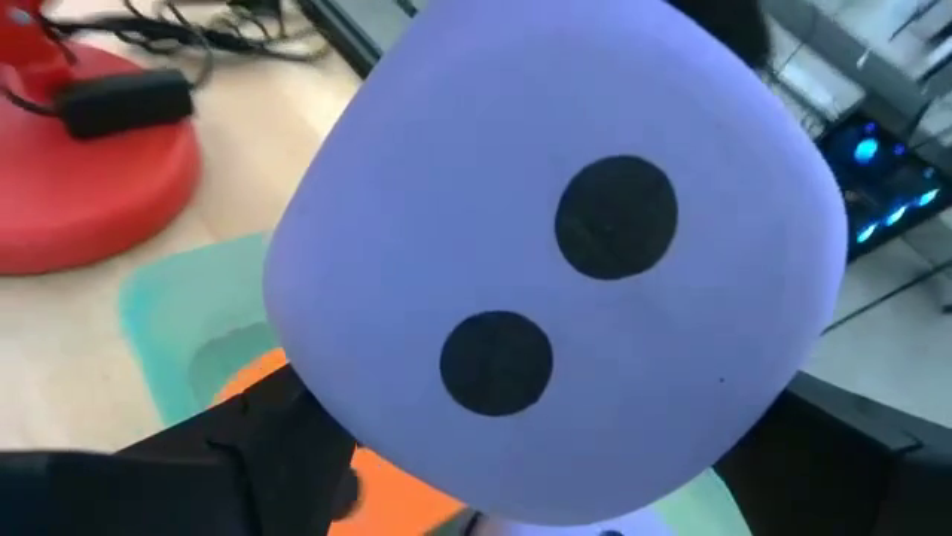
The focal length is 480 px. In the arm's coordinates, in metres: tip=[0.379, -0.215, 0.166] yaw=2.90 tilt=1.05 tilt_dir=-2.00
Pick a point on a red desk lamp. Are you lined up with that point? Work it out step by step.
Red desk lamp: at (94, 192)
Where the gripper would land if lowered straight down: (527, 351)
Gap right in the image ≈ -0.173 m
Gap up in the image ≈ 0.123 m
Image right, in the arm's axes = (cos(yaw), sin(yaw)) = (cos(2.90), sin(2.90)) = (-0.971, 0.239)
Image up, in the arm's axes = (-sin(yaw), cos(yaw)) = (-0.239, -0.971)
Move = gap right * image right + gap up * image up = -0.173 * (-0.971, 0.239) + 0.123 * (-0.239, -0.971) = (0.139, -0.161) m
Goal = tip + move = (0.379, -0.215) + (0.139, -0.161) = (0.518, -0.376) m
Length of the move = sqrt(0.139^2 + (-0.161)^2) = 0.213 m
Lined up (within 0.02 m)? 0.213 >= 0.02, so no
